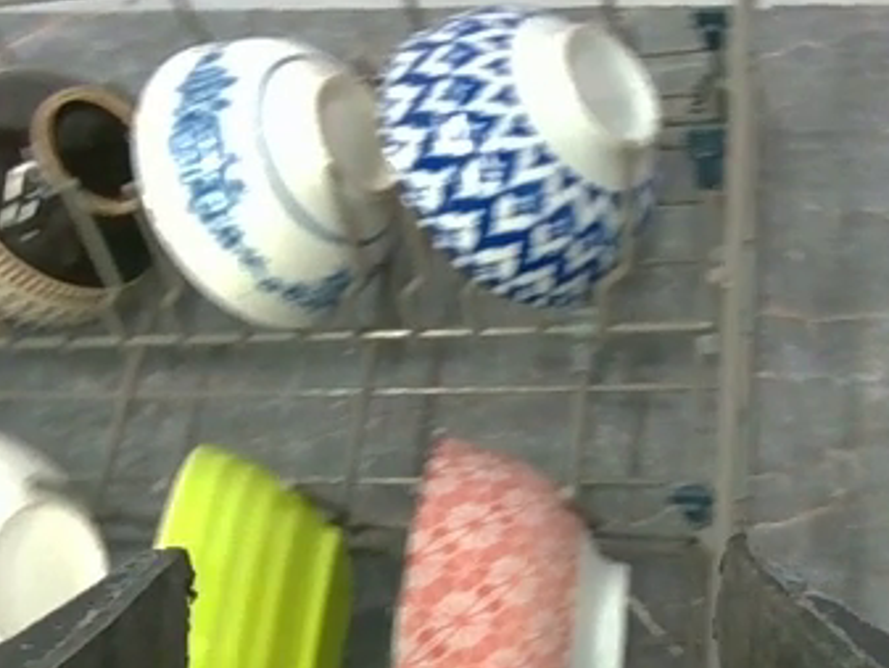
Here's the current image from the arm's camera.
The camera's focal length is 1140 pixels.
is the floral blue-and-white bowl at pixel (521, 101) thinner than 6 centimeters across
No
Estimate the distance from the camera to the floral blue-and-white bowl at pixel (521, 101).
About 37.7 centimeters
